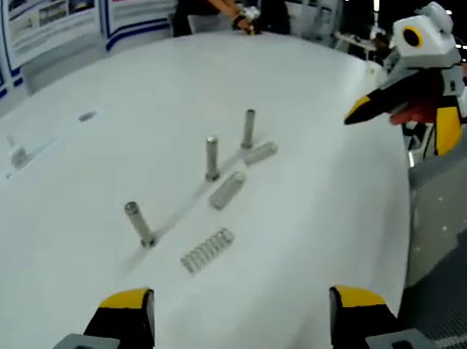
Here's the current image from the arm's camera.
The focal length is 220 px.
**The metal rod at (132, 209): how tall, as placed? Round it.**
Around 6 cm.

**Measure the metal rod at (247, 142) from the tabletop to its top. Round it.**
Around 6 cm.

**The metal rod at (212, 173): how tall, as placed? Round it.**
Around 6 cm.

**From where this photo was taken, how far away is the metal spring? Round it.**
Around 19 cm.

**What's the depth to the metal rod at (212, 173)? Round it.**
Around 25 cm.

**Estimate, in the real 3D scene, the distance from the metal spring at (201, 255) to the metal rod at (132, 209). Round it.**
Around 8 cm.

